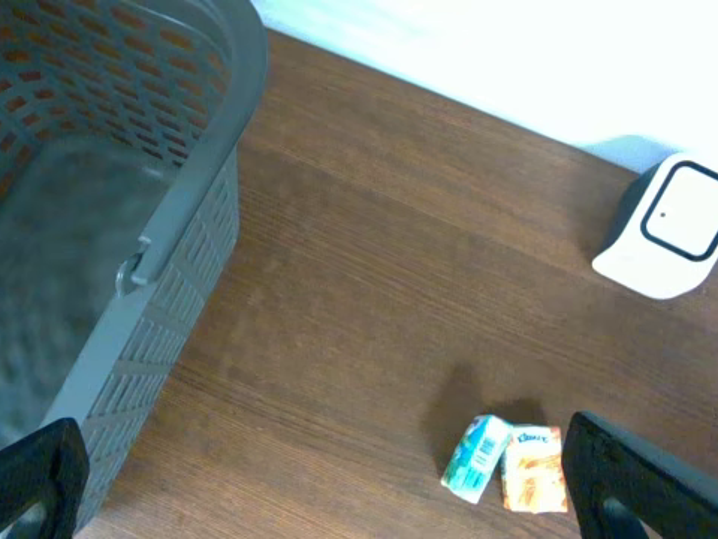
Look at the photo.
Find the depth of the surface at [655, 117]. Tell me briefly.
51.5 cm or so.

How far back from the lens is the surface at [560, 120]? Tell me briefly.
The surface at [560, 120] sits about 56.9 cm away.

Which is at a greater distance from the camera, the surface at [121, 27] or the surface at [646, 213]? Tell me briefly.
The surface at [646, 213] is farther.

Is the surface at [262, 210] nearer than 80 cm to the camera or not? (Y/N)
Y

